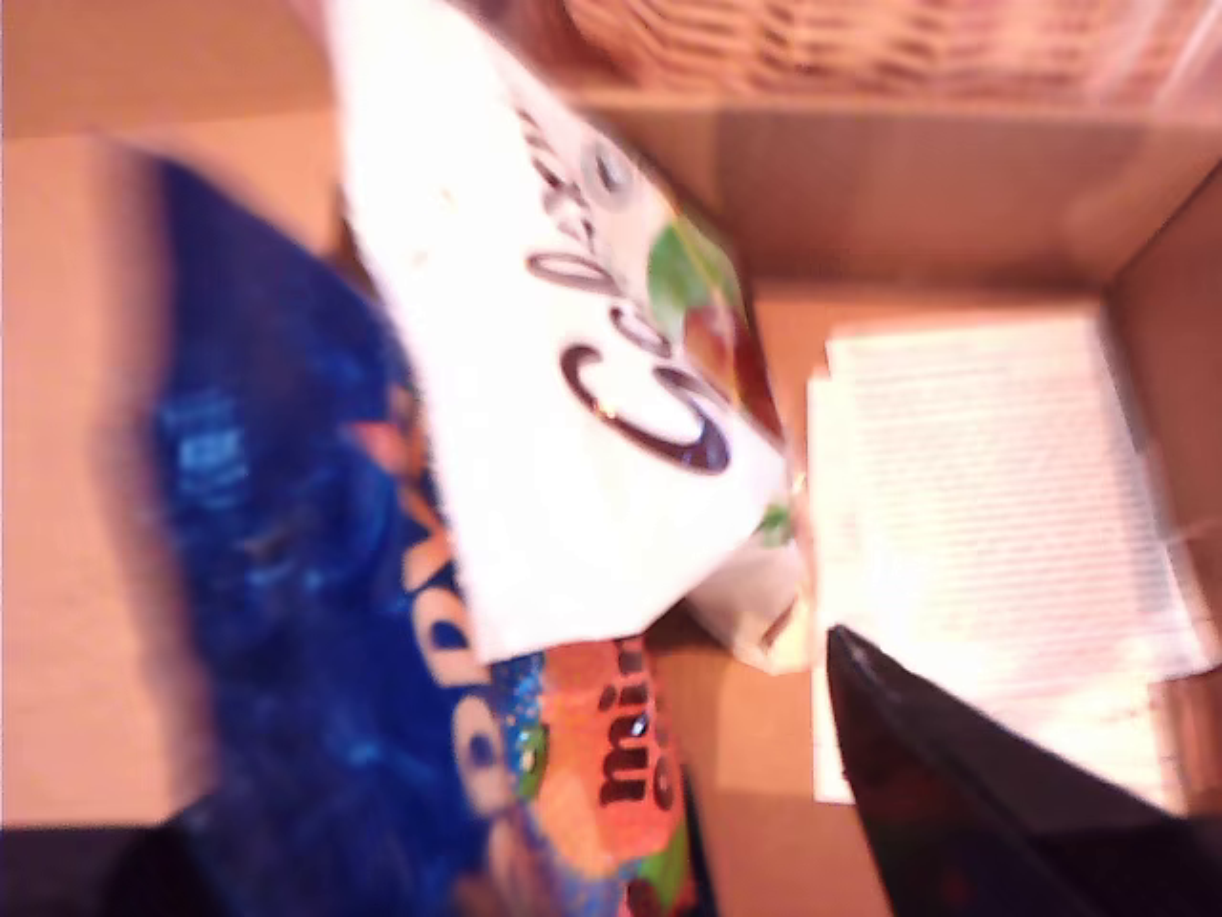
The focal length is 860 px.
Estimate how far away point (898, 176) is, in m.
0.21
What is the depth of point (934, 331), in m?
0.25
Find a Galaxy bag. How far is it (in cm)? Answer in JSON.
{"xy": [575, 365], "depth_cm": 13.6}
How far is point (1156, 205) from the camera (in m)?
0.22
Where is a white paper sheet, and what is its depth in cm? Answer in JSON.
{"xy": [993, 537], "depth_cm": 22.3}
